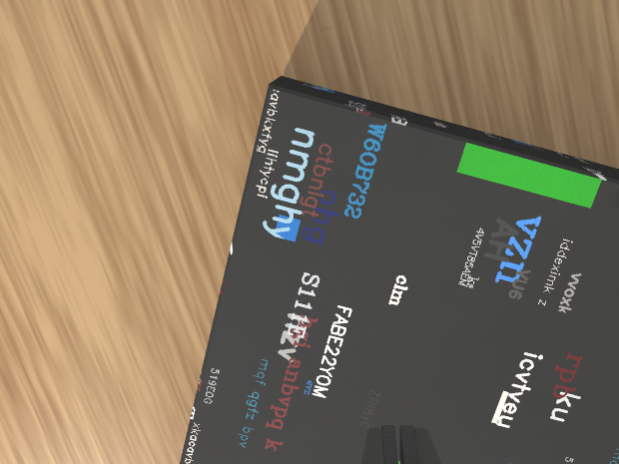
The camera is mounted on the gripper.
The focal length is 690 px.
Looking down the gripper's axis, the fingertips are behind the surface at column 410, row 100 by 9.1 cm.
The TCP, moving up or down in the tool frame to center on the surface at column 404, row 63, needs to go 5.2 cm up.
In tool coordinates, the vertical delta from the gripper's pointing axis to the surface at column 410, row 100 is 4.3 cm up.
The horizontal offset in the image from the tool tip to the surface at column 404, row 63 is 0.6 cm to the right.
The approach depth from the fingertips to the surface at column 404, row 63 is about 9.1 cm.
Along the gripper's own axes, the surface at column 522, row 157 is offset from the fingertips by 3.1 cm to the right, 3.3 cm up and 6.2 cm forward.
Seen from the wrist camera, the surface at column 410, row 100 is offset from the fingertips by 0.8 cm to the right.
